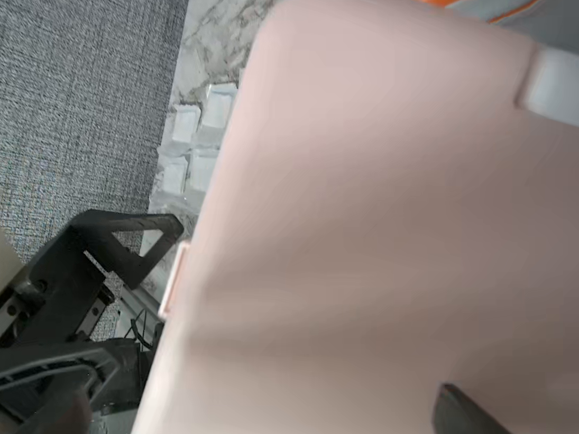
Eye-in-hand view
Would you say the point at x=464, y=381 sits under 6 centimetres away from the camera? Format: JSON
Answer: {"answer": false}
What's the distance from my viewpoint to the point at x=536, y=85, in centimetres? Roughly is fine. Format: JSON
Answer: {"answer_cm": 8}
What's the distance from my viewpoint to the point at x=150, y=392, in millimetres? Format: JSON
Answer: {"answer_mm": 98}
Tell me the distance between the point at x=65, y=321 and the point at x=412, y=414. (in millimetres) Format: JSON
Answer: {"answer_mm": 215}
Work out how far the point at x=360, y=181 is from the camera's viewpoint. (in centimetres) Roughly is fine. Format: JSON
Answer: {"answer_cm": 9}
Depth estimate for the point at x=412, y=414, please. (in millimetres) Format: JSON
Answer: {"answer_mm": 104}
